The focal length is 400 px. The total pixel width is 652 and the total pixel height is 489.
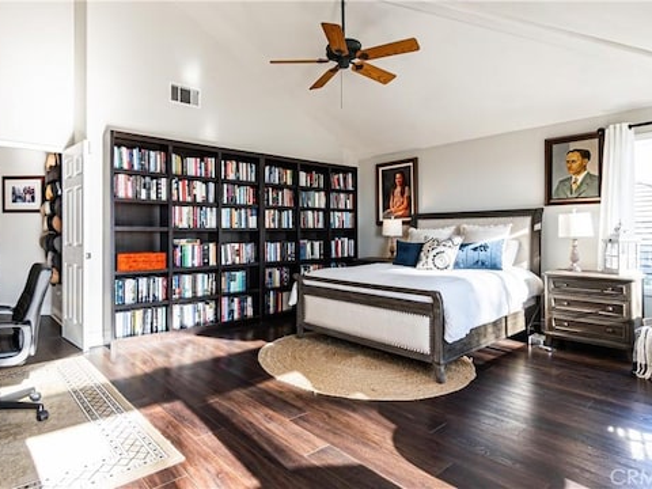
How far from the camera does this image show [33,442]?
2087 mm

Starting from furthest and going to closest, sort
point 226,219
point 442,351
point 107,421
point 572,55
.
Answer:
point 226,219 > point 572,55 > point 442,351 > point 107,421

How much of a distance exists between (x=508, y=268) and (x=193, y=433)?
3694mm

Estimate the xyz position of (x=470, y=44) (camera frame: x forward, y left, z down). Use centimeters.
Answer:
(402, -136, -191)

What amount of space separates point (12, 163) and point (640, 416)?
24.7 ft

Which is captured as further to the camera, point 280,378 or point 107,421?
point 280,378

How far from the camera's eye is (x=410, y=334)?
3.33m

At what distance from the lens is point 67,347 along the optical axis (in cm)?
387

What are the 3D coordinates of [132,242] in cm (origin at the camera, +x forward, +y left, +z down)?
(429, 215, -2)

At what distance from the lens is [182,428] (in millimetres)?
2333

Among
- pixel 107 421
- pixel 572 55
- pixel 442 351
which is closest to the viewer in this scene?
pixel 107 421

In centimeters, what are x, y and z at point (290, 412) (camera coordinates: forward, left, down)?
(261, 24, 109)

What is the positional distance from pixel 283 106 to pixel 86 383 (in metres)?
4.22

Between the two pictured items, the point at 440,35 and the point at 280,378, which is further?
the point at 440,35

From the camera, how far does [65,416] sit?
94.5 inches

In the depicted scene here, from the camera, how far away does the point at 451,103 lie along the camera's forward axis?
16.1 ft

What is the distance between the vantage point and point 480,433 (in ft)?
7.98

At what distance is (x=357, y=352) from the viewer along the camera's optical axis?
12.7 ft

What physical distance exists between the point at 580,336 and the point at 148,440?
384 cm

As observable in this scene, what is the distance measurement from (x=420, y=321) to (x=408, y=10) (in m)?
2.82

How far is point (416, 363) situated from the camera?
3.61 m

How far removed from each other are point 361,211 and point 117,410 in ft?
15.7

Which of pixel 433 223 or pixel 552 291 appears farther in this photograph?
pixel 433 223
